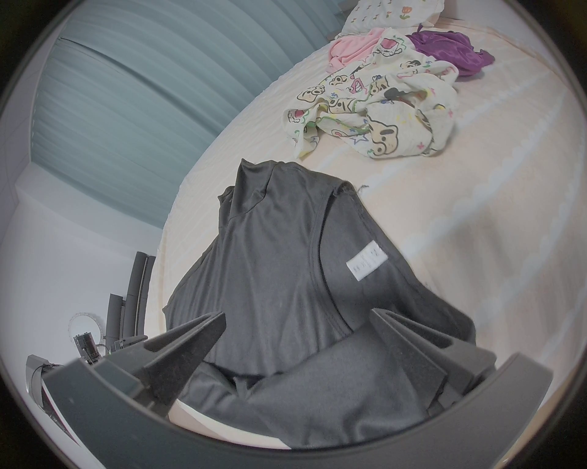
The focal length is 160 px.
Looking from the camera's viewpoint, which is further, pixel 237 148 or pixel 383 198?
pixel 237 148

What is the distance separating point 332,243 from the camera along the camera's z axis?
6.24 inches

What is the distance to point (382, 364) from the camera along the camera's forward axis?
8.8 centimetres

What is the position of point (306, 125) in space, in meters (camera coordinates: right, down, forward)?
(0.021, -0.172, 0.218)

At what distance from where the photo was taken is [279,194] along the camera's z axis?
236mm

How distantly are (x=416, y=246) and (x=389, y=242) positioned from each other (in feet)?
0.079

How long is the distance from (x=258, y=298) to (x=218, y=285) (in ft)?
0.350

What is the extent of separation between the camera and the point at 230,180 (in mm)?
404

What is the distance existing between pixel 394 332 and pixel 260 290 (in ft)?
0.532

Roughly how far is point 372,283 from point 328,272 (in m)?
0.044

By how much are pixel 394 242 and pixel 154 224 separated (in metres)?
2.903

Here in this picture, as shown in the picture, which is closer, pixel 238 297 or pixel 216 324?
pixel 216 324

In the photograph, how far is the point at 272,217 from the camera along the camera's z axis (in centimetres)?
23.4

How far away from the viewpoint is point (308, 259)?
0.166 metres

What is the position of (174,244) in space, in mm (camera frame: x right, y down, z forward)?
(-502, 43, 576)

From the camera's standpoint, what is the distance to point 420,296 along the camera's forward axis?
0.097 m

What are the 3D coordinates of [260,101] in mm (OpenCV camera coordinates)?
(-172, -705, 675)

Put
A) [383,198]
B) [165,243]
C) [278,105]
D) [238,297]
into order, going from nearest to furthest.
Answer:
[383,198]
[238,297]
[278,105]
[165,243]

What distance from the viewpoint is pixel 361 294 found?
0.397 ft

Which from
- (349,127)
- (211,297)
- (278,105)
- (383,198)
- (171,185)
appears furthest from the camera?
(171,185)

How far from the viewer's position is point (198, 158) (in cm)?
140.6

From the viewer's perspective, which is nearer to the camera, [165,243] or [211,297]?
[211,297]

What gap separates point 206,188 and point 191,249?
0.252m
